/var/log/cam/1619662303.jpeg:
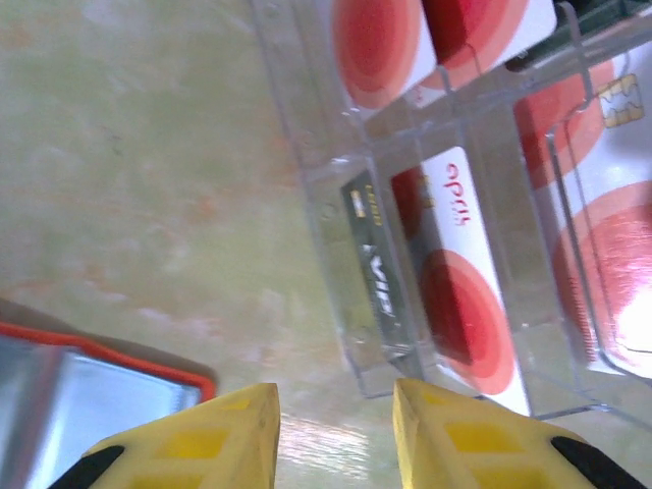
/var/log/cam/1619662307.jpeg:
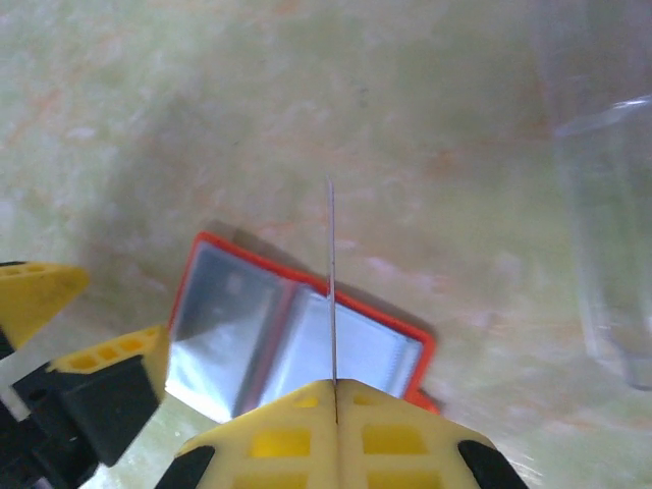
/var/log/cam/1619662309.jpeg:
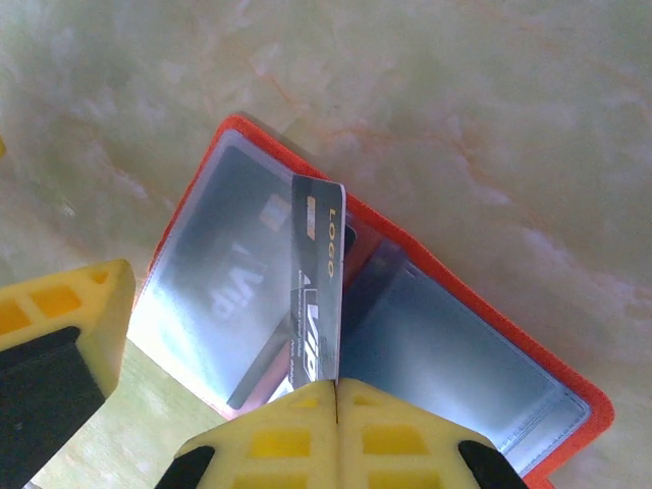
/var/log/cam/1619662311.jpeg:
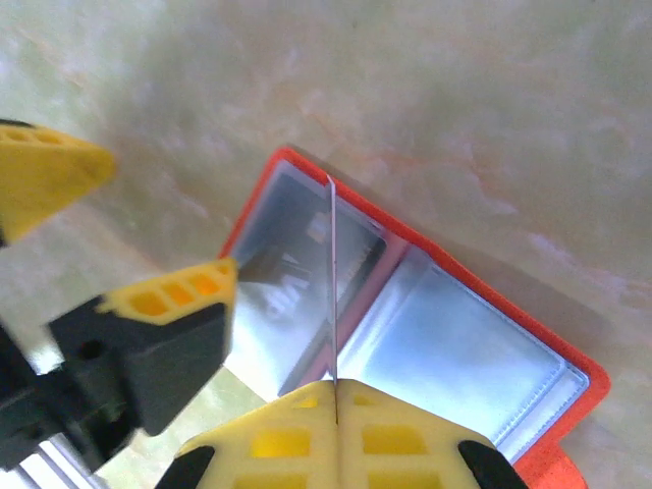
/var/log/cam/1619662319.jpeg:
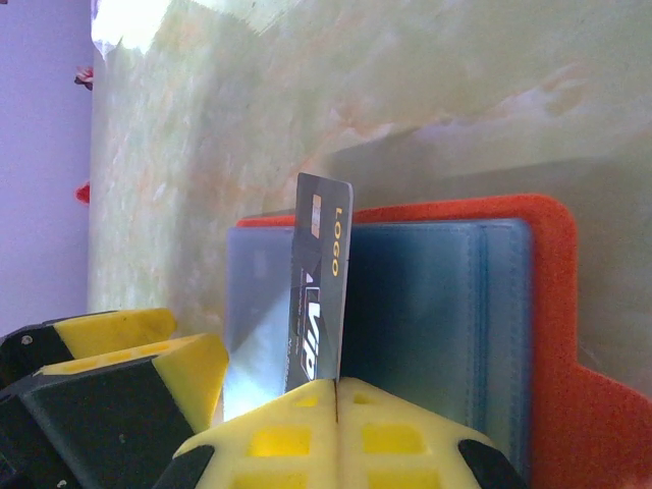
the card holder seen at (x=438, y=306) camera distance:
8.4 cm.
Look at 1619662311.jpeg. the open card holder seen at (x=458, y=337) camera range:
14.5 cm.
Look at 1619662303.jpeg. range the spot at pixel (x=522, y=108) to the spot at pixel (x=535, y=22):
2.5 cm.
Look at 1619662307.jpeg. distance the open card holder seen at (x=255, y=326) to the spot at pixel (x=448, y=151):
13.8 cm.
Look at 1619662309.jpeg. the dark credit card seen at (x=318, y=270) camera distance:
9.9 cm.
